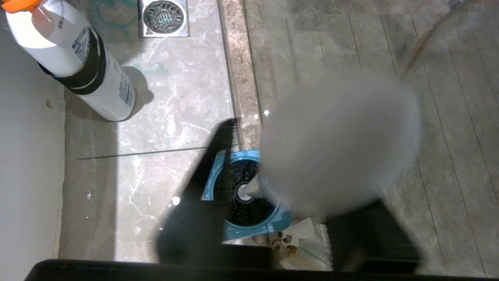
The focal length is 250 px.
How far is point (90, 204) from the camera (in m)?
0.422
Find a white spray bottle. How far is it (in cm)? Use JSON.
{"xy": [78, 66], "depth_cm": 28.6}
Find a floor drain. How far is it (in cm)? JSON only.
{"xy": [163, 15], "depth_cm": 52.0}
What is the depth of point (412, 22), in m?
0.611
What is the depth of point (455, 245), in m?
0.496
